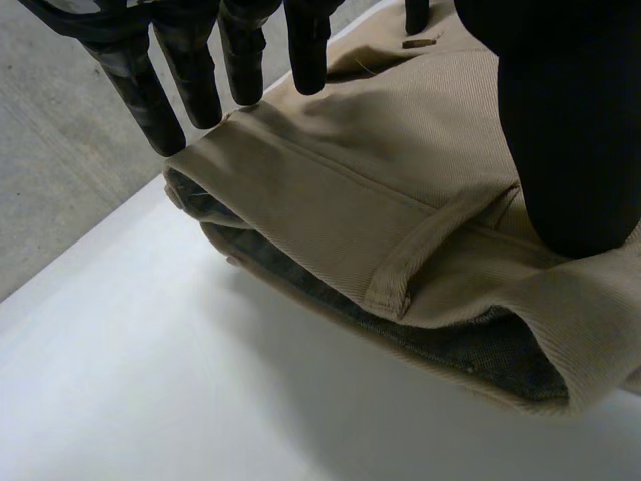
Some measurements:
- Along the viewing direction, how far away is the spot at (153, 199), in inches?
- Approx. 21.6 in.
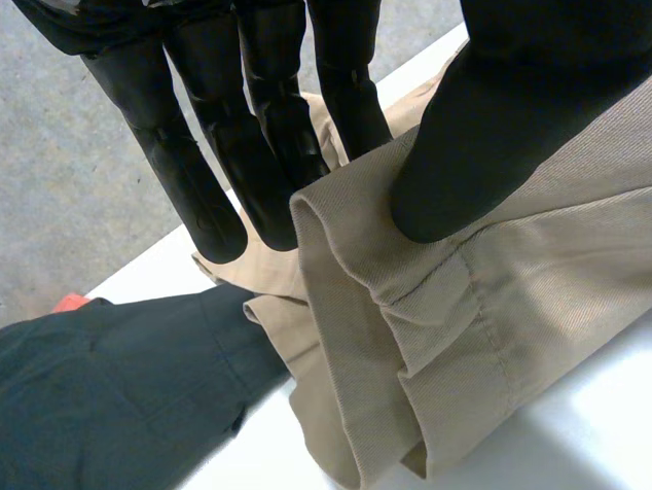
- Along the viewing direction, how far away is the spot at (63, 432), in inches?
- Approx. 8.7 in.
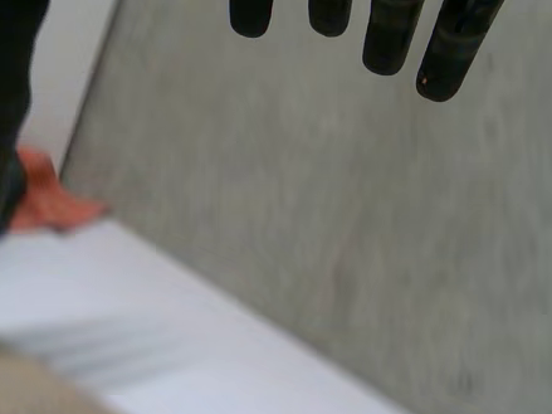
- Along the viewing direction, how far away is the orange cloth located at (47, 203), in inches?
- Approx. 30.3 in.
